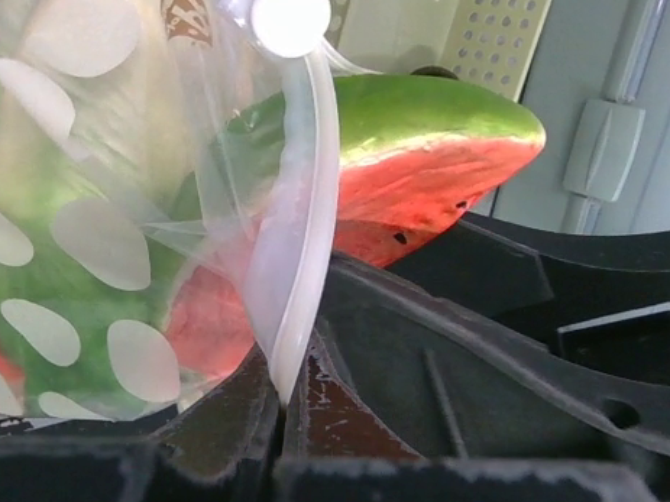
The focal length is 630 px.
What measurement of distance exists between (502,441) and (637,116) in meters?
0.51

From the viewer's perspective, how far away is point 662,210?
0.58 meters

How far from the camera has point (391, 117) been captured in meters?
0.15

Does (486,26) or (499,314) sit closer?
(499,314)

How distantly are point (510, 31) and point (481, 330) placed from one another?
422 millimetres

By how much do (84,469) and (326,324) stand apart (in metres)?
0.12

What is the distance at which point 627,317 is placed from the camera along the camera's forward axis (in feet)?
0.65

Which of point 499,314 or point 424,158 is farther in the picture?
point 499,314

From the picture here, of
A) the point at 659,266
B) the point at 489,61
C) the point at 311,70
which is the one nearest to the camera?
the point at 311,70

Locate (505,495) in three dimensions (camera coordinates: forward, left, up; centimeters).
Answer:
(3.3, -0.9, -1.3)

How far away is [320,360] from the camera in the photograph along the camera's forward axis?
0.12 m

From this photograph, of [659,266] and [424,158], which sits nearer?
[424,158]

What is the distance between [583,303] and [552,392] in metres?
0.06

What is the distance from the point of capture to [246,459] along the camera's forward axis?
7.2 centimetres

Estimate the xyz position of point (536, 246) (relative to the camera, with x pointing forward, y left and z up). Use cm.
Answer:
(18.7, -6.0, 0.1)

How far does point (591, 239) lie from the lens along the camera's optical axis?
197 millimetres

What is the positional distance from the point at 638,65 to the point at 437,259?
48.6cm

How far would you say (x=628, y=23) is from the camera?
57.1 centimetres

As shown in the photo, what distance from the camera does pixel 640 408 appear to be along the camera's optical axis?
14.2 centimetres

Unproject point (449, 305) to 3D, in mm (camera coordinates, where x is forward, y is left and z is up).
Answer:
(154, -28, -14)

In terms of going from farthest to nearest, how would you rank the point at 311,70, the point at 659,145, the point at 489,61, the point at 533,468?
the point at 659,145, the point at 489,61, the point at 311,70, the point at 533,468

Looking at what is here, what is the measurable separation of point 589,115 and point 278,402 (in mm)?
580

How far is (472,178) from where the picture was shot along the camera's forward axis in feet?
0.54
